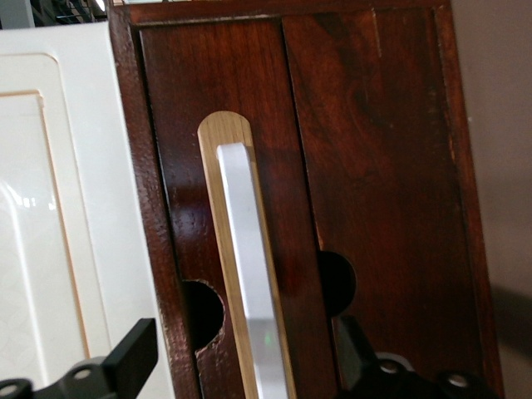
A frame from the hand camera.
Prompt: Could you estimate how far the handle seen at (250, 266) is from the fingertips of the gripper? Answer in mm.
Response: 28 millimeters

